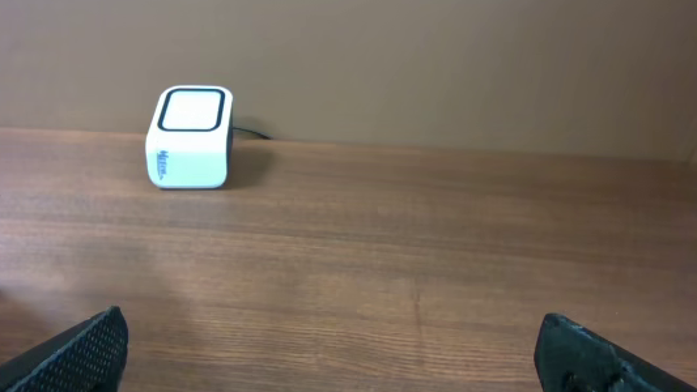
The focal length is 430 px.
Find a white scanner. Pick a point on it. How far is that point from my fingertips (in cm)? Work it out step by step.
Where the fingertips would meet: pixel (331, 333), depth ≈ 9.5 cm
White scanner: pixel (188, 135), depth ≈ 47.8 cm
Forward = object depth - fingertip depth = 47.8 - 9.5 = 38.3 cm
Right of the fingertips ≈ -16.1 cm
Down from the fingertips ≈ -8.3 cm
Straight-line distance = √(forward² + right² + down²) = √(38.3² + (-16.1)² + (-8.3)²) = 42.4 cm
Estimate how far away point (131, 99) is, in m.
0.615
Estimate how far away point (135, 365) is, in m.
0.284
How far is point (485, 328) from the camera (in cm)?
32.6
